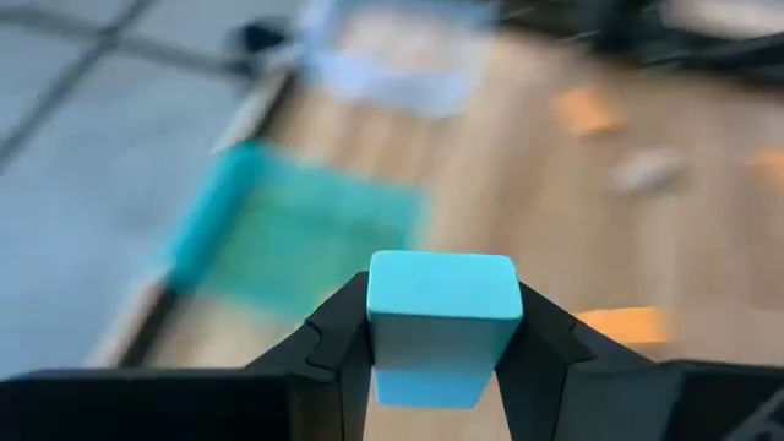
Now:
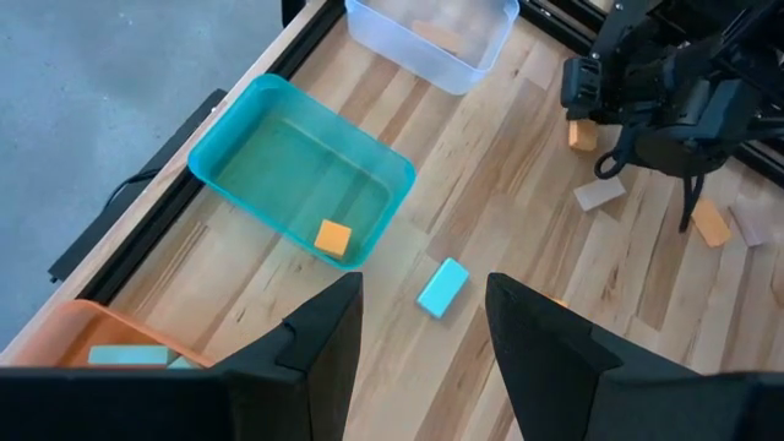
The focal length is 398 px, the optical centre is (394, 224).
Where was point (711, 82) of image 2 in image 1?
moved
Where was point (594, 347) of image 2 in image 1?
on the gripper
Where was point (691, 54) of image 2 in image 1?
moved
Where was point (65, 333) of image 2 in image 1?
out of view
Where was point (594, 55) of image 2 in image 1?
[587, 32]
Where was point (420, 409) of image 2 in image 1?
out of view
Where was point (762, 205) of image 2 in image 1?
out of view
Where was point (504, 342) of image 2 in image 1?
on the gripper
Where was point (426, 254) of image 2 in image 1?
hidden
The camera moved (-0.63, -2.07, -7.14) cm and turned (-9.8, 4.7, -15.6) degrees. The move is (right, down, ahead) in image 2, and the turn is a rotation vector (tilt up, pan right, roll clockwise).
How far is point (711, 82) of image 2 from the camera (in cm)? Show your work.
Match in image 1: it moved, so can't triangulate
Depth ≈ 31.9 cm
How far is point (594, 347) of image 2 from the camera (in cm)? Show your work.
Match in image 1: it moves with the camera, so can't triangulate
Depth ≈ 6.7 cm
